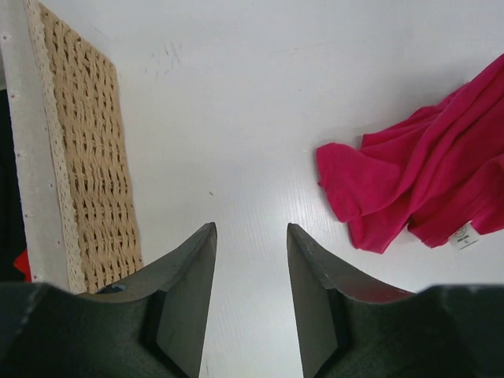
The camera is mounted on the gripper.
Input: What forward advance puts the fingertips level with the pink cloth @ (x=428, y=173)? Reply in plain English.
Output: The approach-axis offset between the TCP and the pink cloth is 13.9 cm.
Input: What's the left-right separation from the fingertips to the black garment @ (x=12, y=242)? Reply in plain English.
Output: The left-right offset of the black garment with respect to the end effector is 26.4 cm left.
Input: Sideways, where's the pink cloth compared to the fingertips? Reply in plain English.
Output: Seen from the wrist camera, the pink cloth is offset from the fingertips by 18.4 cm right.
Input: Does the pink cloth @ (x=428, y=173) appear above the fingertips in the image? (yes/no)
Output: Yes.
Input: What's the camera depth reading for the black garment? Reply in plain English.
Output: Looking through the camera, the black garment is about 33.7 cm away.
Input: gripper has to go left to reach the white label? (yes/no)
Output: No
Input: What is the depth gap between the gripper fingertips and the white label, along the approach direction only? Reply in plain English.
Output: For the fingertips to be even with the white label, the arm must advance 12.5 cm.
